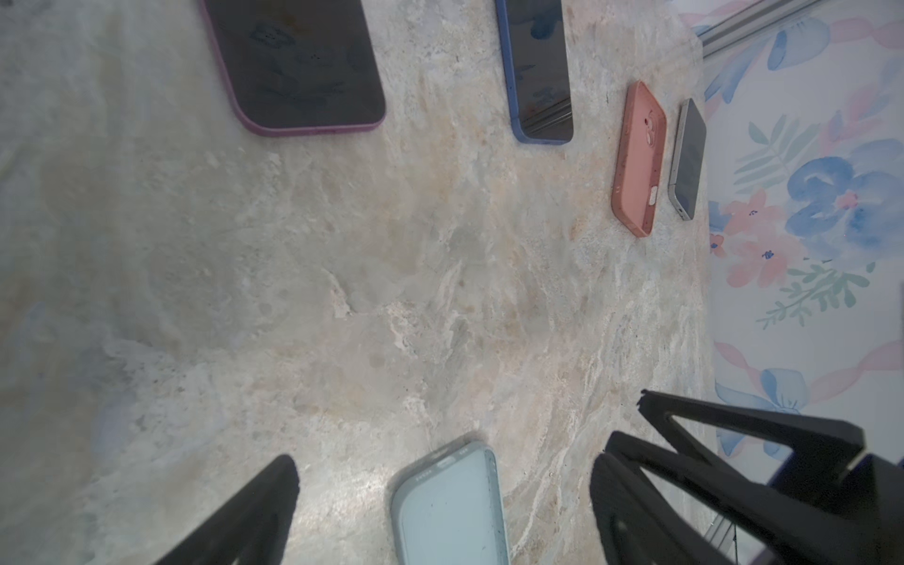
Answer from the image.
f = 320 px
[request] With x increasing rightward, is the step dx from the image centre to the phone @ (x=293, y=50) positive?
[reply] No
[request] To hide the salmon-pink case @ (x=641, y=146), which half of the photo should you cover, the left or right?
[reply] Right
